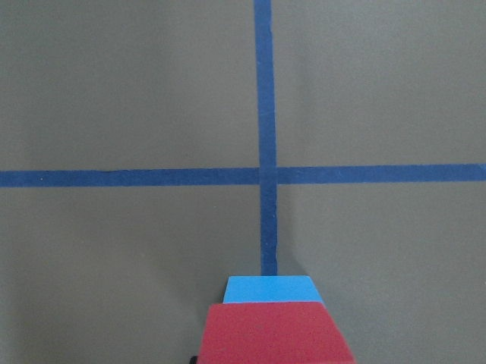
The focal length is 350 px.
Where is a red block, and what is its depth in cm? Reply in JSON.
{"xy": [275, 334], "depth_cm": 13.4}
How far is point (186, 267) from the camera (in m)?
0.213
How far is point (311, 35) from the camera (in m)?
0.203
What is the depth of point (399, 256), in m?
0.207
